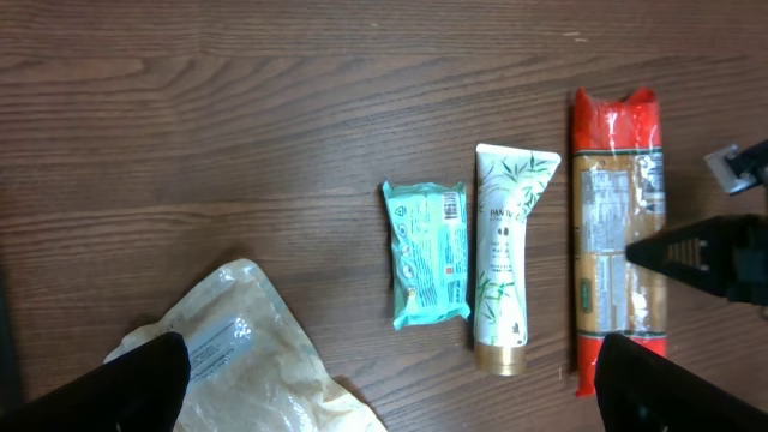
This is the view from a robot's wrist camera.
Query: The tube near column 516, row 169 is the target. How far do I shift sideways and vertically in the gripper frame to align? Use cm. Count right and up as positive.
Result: 12.0, -4.7
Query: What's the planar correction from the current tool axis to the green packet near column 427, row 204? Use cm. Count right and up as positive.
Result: 3.7, -7.1
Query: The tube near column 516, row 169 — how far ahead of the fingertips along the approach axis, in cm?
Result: 27.1
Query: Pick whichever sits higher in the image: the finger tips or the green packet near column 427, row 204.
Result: the green packet near column 427, row 204
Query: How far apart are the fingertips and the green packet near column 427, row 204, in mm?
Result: 258
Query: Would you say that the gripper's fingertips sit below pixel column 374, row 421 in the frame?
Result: no
